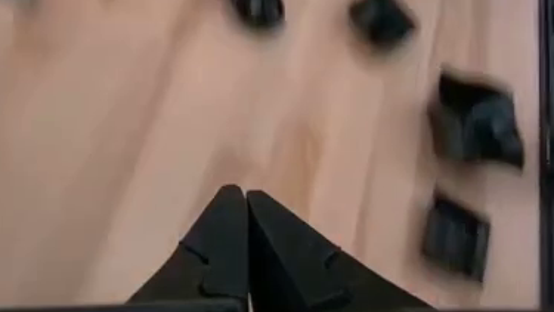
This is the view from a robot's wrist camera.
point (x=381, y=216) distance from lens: 38.4 centimeters
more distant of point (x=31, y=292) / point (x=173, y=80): Point (x=173, y=80)
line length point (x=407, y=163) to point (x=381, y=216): 5.3 centimeters
